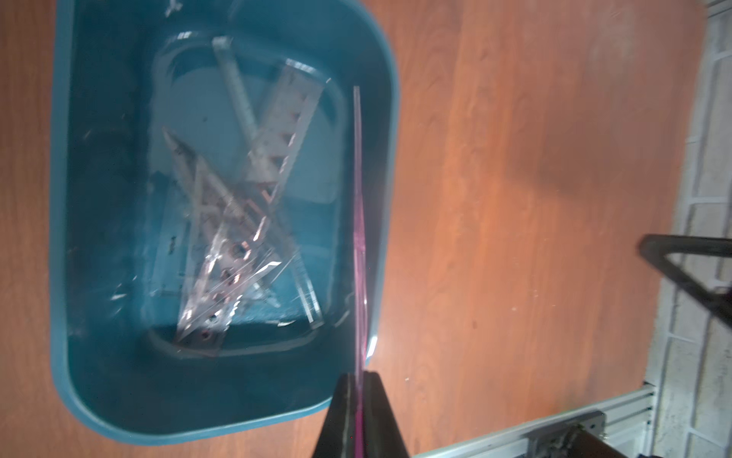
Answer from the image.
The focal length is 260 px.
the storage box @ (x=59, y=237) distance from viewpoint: 0.111 metres
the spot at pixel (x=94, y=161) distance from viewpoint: 0.127 metres
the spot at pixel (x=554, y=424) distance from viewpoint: 0.395 metres
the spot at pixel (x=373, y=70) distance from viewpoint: 0.178 metres
